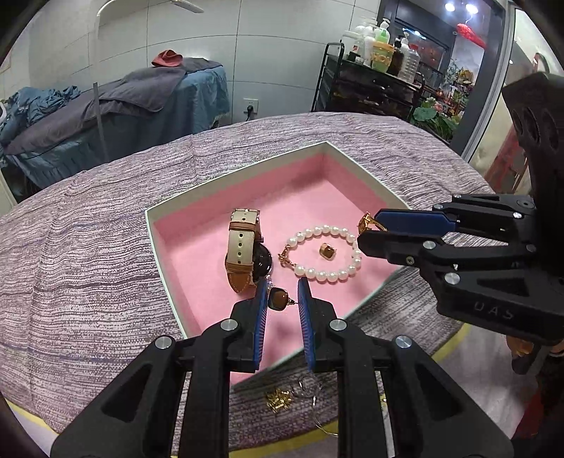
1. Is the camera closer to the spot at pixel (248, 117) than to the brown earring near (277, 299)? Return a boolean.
false
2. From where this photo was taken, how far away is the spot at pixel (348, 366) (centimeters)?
About 5.6cm from the camera.
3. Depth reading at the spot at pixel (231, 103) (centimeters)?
I'd estimate 114.6cm.
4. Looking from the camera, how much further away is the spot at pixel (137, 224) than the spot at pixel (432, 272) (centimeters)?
12.1cm behind.
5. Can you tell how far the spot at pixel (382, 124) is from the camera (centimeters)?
38.0cm, roughly.
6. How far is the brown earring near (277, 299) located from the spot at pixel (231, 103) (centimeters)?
Looks like 133.5cm.
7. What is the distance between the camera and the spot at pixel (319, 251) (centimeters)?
19.3cm.
